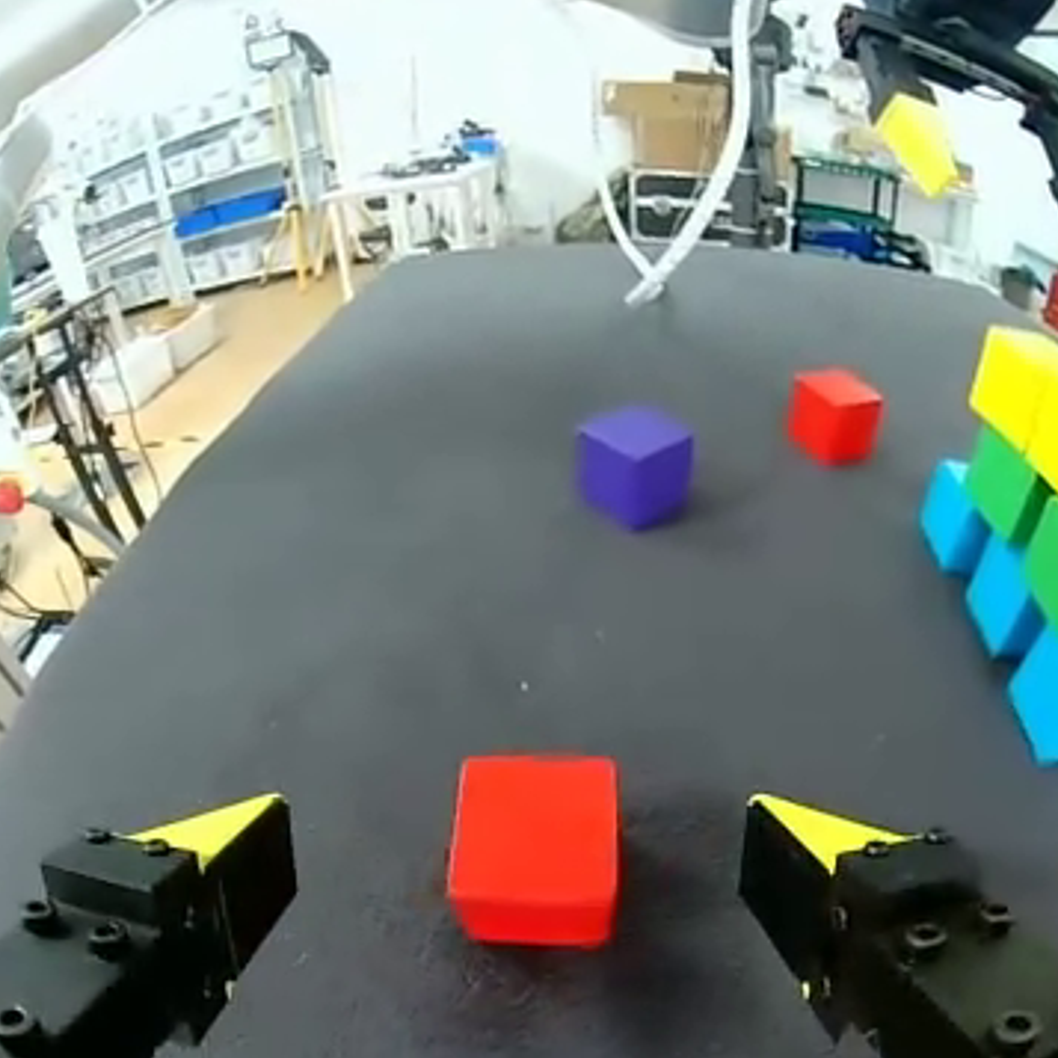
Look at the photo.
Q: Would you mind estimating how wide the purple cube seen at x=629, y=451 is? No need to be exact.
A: 4 cm.
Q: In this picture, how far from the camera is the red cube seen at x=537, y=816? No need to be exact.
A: 10 cm.
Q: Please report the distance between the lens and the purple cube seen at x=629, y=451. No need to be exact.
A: 20 cm.
